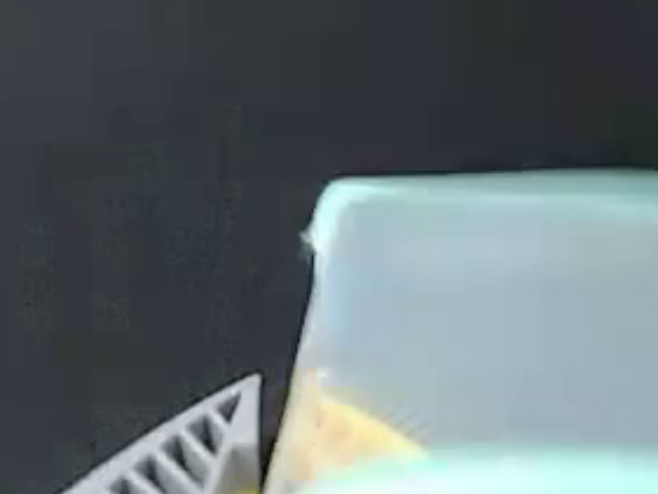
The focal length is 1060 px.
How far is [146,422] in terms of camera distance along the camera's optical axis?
0.229 m

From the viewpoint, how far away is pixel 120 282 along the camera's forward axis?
0.779 feet

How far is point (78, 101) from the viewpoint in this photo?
0.818 ft

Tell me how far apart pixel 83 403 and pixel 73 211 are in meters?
0.044

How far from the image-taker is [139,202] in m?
0.241

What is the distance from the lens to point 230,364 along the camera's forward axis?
229 mm

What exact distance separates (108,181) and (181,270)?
2.8 centimetres

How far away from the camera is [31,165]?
9.71 inches

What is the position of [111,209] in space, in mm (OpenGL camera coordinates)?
(-49, 9, -241)

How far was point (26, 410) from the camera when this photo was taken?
0.234 metres

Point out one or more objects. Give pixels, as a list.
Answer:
- teal see-through pouch [591, 375]

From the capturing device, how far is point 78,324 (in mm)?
236

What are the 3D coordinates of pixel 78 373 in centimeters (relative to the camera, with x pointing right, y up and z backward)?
(-5.5, -2.8, -23.4)
